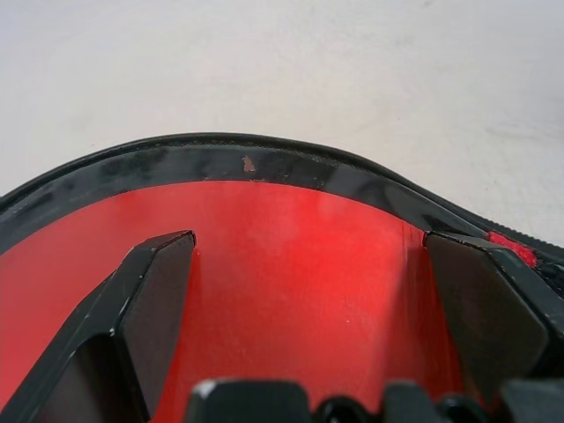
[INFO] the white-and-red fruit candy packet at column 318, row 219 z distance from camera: not in view
